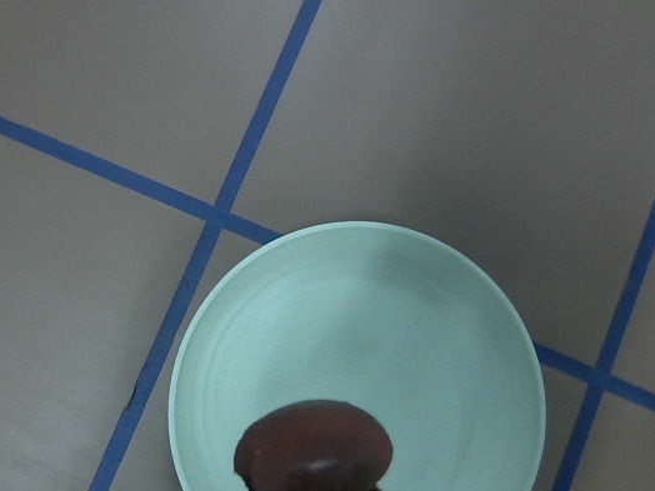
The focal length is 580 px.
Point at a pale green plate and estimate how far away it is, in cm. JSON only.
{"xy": [370, 315], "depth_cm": 32.6}
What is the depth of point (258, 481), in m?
0.146
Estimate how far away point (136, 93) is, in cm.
32.8
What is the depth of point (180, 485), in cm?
31.6
